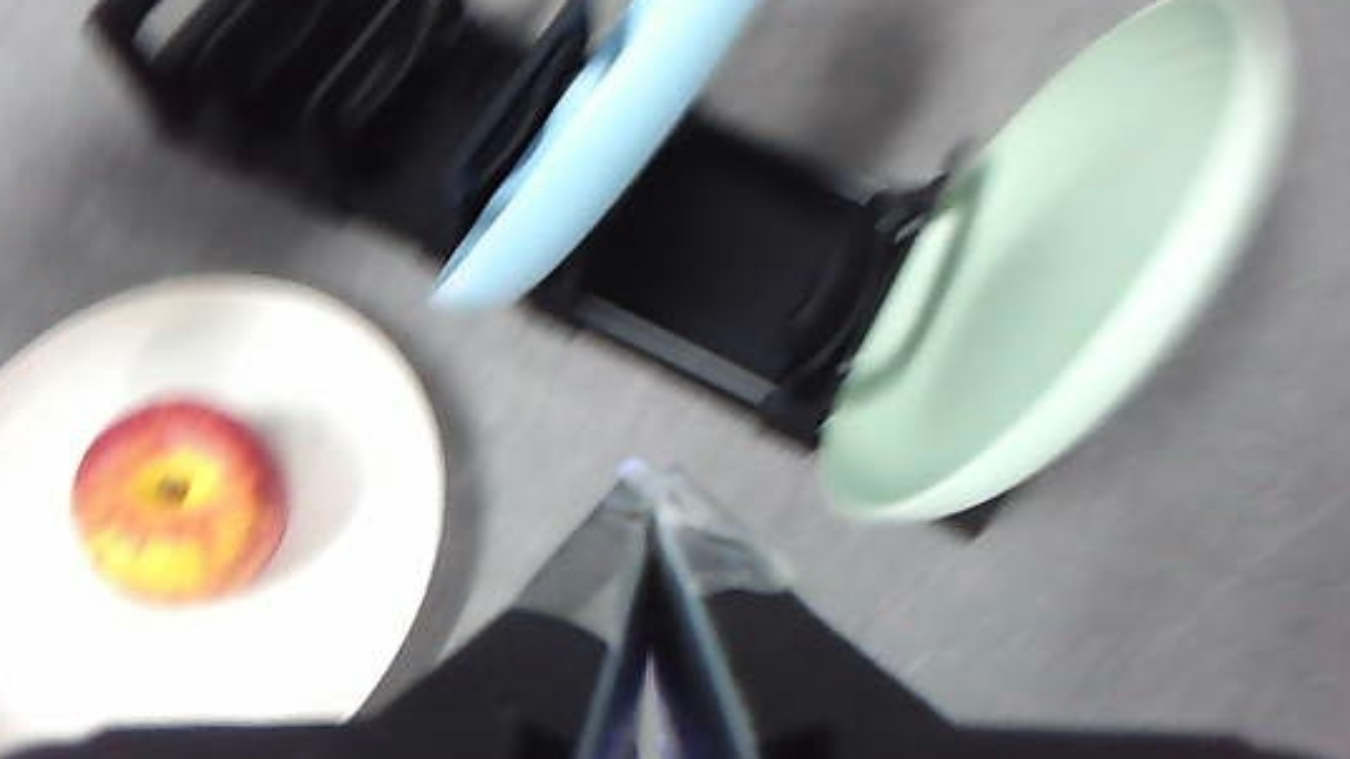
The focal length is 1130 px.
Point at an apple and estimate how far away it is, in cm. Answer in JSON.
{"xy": [177, 503], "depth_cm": 38.1}
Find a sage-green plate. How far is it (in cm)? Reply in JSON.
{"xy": [1067, 257], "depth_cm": 37.6}
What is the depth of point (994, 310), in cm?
40.4
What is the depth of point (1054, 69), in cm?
53.0
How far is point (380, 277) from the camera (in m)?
0.49
